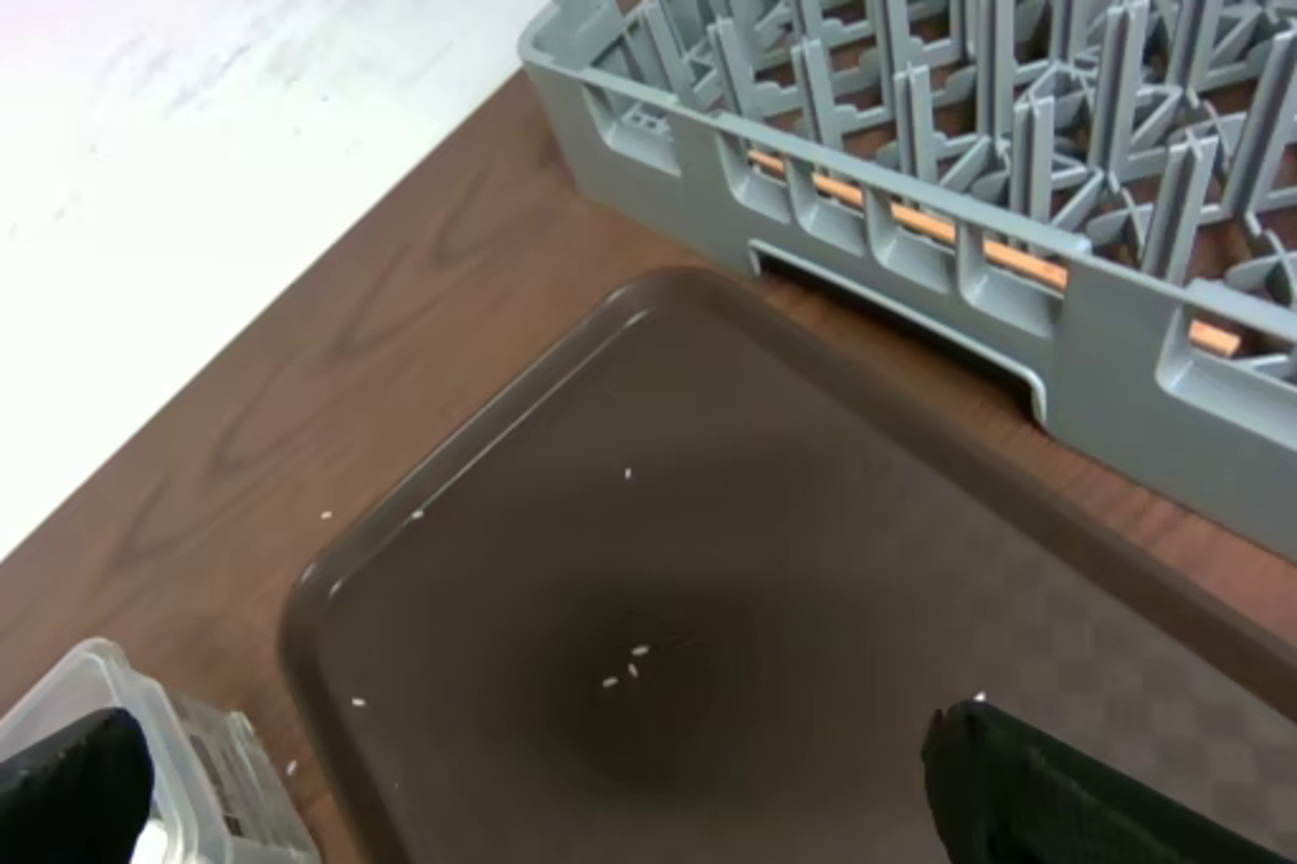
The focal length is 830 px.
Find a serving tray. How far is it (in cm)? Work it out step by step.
Position in the image: (865, 558)
Edges: (295, 590), (1199, 590)
Span in the image = 1199 - 295 = 904 px
Actual span ≈ 39.0 cm
Depth = focal length · actual span / span in the image = 830 · 39.0 / 904 = 35.8 cm
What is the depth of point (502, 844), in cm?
33.8
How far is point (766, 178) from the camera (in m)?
0.36
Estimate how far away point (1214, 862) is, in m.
0.06
